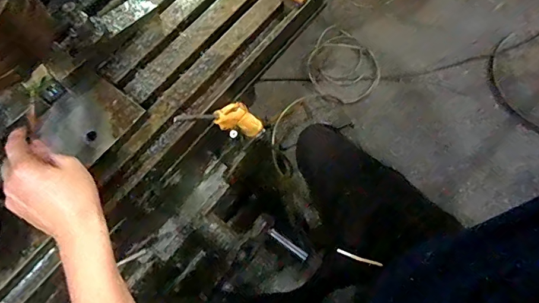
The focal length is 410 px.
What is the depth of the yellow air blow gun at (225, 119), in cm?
57.3
